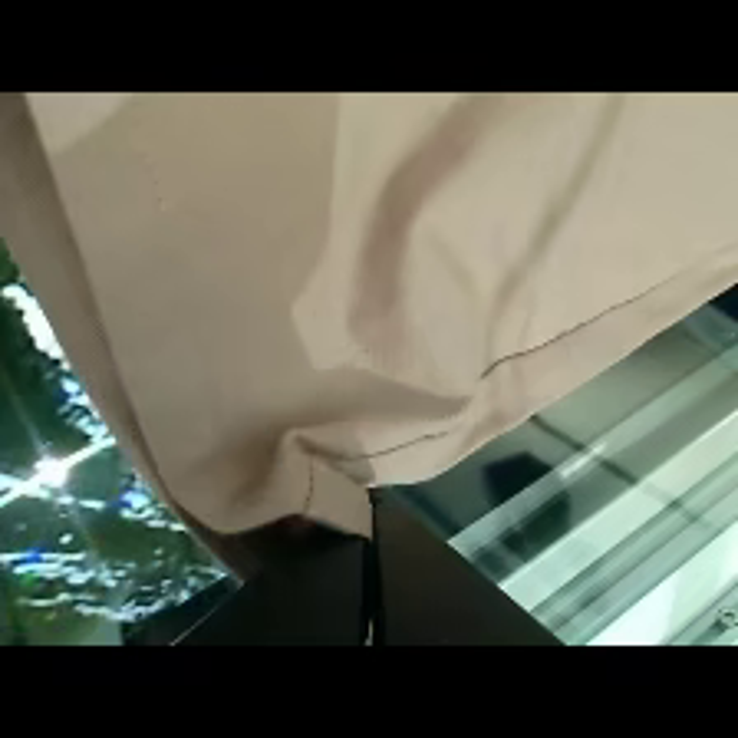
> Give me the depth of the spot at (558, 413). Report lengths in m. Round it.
0.27 meters
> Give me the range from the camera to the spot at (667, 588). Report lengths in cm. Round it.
34 centimeters
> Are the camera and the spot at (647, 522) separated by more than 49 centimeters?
nope
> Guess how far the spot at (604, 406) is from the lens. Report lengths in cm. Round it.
28 centimeters
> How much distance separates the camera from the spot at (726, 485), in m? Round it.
0.34 meters
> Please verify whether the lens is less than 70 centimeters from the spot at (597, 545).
yep
